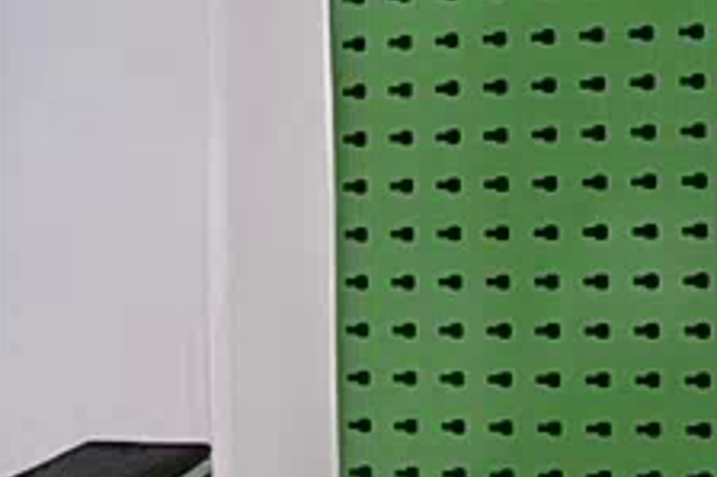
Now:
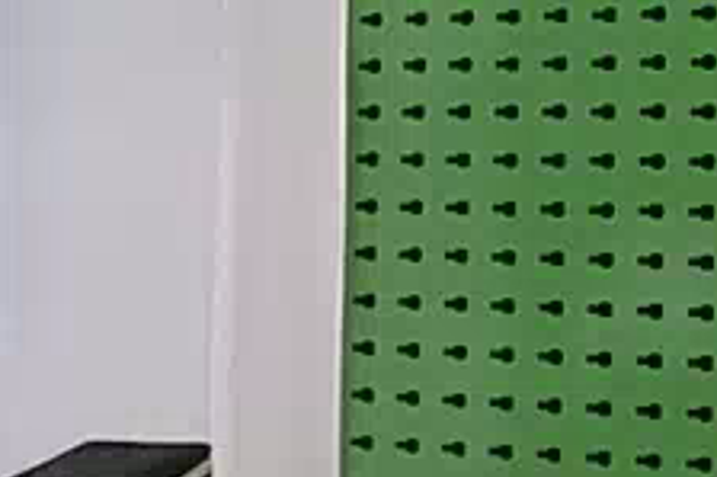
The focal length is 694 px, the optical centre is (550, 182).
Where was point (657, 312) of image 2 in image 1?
[653, 281]
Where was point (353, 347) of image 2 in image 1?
[347, 329]
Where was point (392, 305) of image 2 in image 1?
[385, 286]
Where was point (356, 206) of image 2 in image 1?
[345, 187]
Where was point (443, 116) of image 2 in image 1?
[430, 94]
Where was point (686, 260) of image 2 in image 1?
[680, 230]
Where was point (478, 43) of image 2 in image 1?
[464, 18]
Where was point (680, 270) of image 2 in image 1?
[674, 239]
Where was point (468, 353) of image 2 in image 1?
[465, 331]
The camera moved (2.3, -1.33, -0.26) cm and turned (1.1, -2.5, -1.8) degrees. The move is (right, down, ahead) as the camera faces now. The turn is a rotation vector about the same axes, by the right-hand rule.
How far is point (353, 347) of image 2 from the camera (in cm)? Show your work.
In image 1: (347, 329)
Lens distortion: small
With the camera's turn undone = (347, 329) rotated by (-1.1, 2.5, 1.8) degrees = (374, 335)
Parallax in x = 374 − 353 = 21 px
Pixels from centre = 374 − 550 = -176 px
Depth = (focal length × move right − pixels from centre × move ahead) / parallax = (694 × 2.3 − (-176) × (-0.26)) / 21 = (1596.2 − 45.76) / 21 = 1550.44 / 21 = 73.8 cm
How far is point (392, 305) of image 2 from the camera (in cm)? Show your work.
In image 1: (385, 286)
Lens distortion: small
With the camera's turn undone = (385, 286) rotated by (-1.1, 2.5, 1.8) degrees = (413, 294)
Parallax in x = 413 − 392 = 21 px
Pixels from centre = 413 − 550 = -137 px
Depth = (focal length × move right − pixels from centre × move ahead) / parallax = (694 × 2.3 − (-137) × (-0.26)) / 21 = (1596.2 − 35.62) / 21 = 1560.58 / 21 = 74.3 cm
